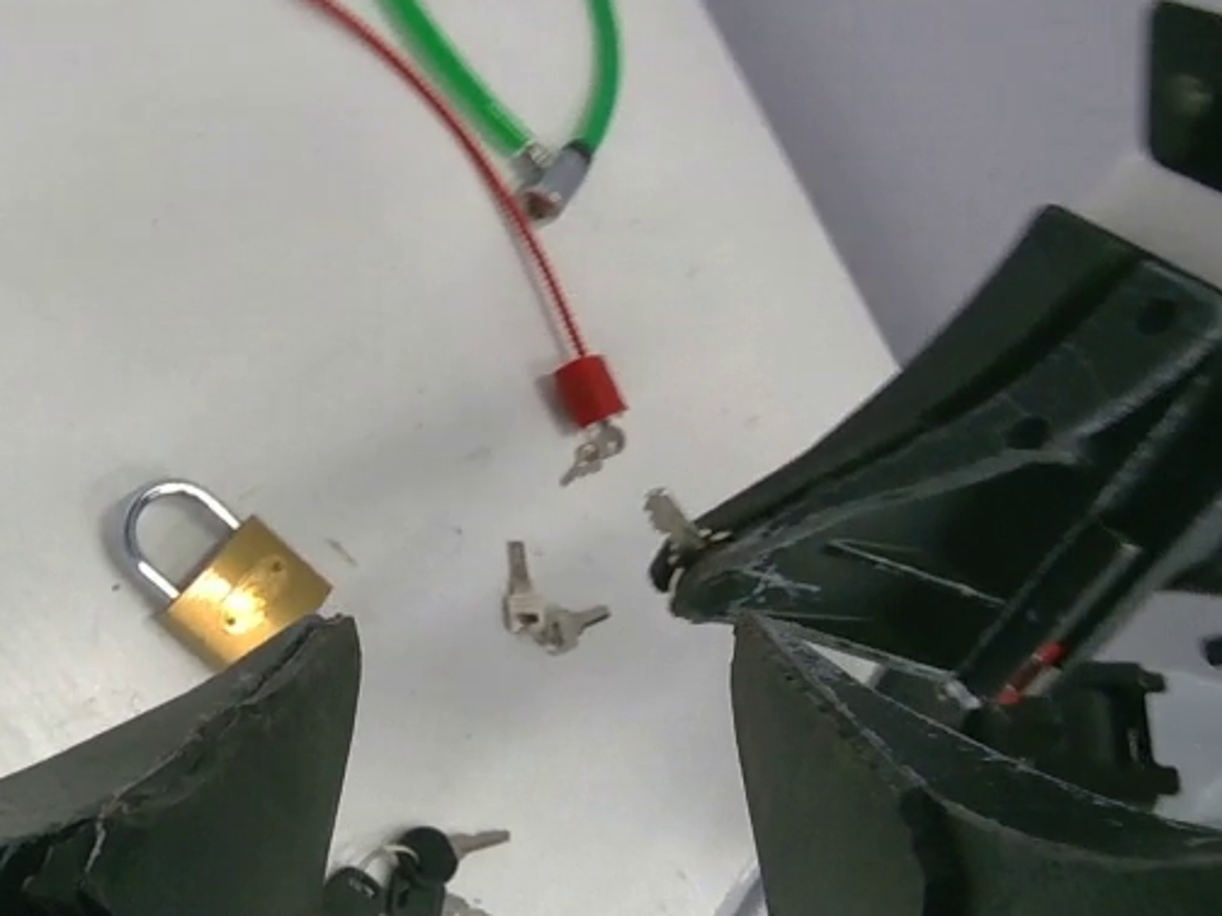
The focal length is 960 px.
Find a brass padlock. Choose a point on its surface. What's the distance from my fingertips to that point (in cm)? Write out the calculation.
Where the fingertips would meet: pixel (541, 635), depth ≈ 14.9 cm
Brass padlock: pixel (224, 581), depth ≈ 31.4 cm
Forward = object depth - fingertip depth = 31.4 - 14.9 = 16.5 cm
Right of the fingertips ≈ -10.4 cm
Down from the fingertips ≈ 0.2 cm
Straight-line distance = sqrt(forward^2 + right^2 + down^2) = sqrt(16.5^2 + (-10.4)^2 + 0.2^2) = 19.5 cm
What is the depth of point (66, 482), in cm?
30.6
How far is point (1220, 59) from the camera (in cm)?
18.7
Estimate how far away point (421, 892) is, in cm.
33.8
